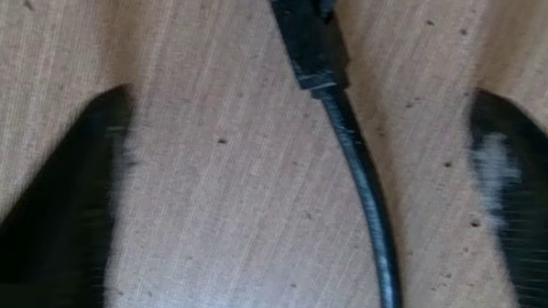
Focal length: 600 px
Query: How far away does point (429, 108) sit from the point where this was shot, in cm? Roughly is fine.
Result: 13 cm
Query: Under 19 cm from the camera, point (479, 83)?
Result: yep
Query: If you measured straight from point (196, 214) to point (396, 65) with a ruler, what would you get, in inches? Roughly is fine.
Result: 2 in
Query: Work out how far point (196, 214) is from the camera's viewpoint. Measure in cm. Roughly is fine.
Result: 15 cm
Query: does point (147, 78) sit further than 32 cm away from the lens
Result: nope
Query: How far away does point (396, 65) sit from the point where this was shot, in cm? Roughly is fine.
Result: 13 cm
